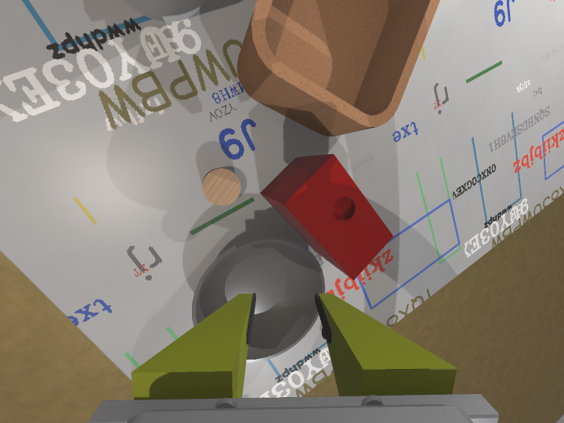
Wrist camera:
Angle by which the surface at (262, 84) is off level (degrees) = 90
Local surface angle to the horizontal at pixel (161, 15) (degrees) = 90
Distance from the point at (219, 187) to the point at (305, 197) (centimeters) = 7.2
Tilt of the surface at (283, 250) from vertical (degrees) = 42
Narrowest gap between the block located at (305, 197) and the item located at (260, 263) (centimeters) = 0.6
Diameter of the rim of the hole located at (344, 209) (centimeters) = 1.9
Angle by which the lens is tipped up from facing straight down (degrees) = 22
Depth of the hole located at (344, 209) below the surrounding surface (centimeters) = 0.5
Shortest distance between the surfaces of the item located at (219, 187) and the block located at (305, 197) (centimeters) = 2.2
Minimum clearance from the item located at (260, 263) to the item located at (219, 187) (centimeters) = 3.3
